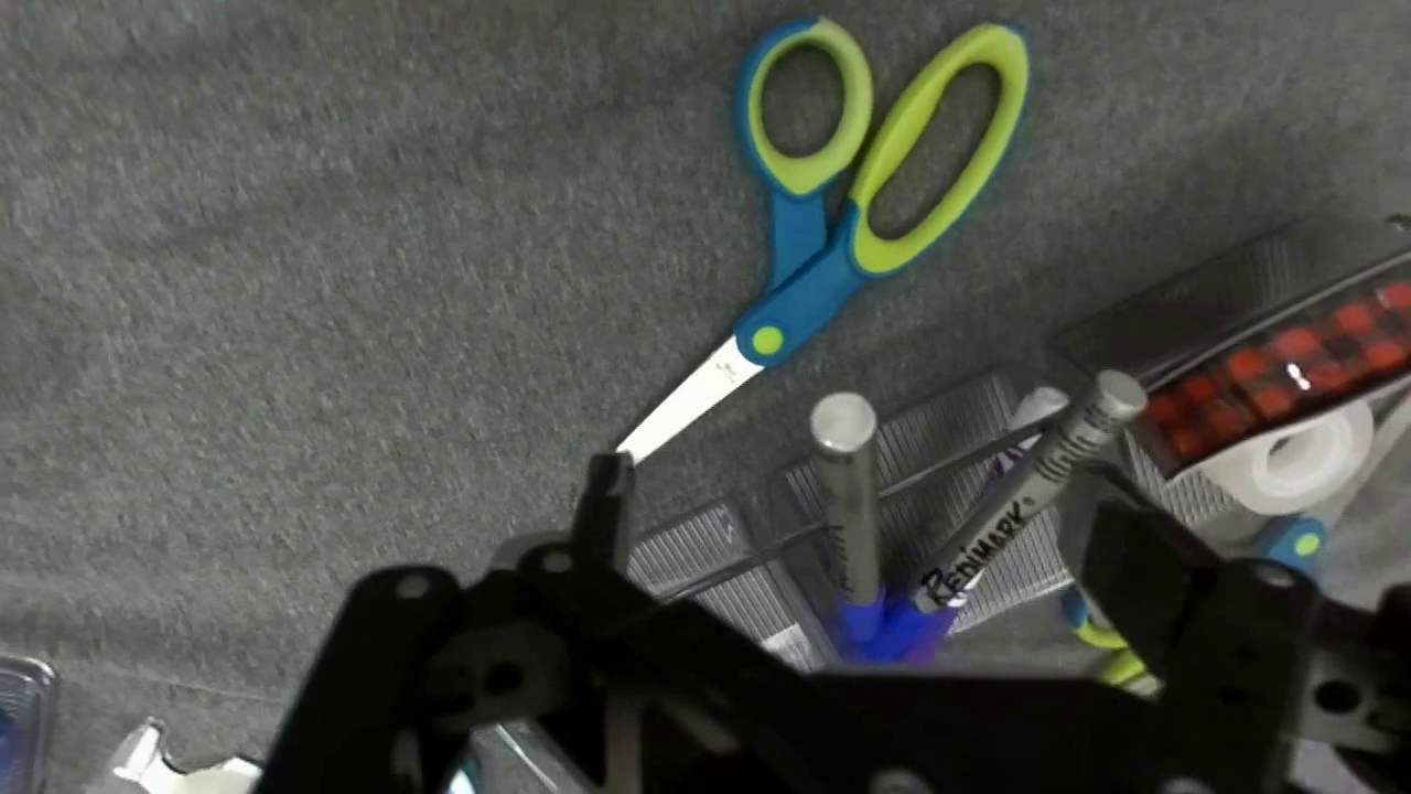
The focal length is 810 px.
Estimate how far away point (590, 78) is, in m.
0.237
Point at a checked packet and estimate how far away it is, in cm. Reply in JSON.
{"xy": [1280, 386], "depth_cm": 21.5}
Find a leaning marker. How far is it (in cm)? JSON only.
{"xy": [1020, 491], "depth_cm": 24.3}
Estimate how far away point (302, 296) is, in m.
0.258
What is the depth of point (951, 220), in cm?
25.7
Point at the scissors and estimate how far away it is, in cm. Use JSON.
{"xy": [815, 288], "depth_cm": 26.3}
